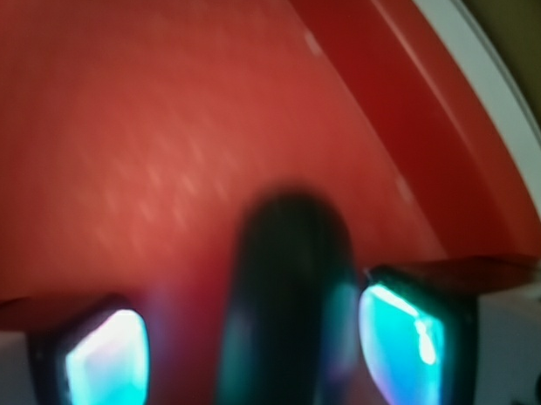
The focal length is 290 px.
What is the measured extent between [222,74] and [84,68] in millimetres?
39

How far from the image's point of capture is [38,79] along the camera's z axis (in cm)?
7.1

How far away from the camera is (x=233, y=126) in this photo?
8.3cm

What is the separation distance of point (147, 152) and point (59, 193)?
0.027 metres

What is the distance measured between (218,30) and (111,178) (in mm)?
53

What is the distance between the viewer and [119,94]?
0.077m

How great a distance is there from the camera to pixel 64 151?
0.244 ft

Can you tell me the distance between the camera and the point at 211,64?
0.082 metres

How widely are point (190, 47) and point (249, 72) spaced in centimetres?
1.8

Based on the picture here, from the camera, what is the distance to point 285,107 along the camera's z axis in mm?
86

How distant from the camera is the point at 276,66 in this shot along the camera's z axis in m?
0.085

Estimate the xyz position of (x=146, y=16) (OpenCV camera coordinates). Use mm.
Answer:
(-35, -53, 77)

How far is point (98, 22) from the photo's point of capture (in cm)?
7.4

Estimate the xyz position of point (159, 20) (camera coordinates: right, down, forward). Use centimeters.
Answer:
(-3.1, -5.2, 7.8)

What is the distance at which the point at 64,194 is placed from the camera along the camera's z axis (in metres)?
0.074

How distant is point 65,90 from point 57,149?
0.017 meters

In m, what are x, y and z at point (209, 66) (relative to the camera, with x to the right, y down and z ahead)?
(-0.017, -0.039, 0.082)
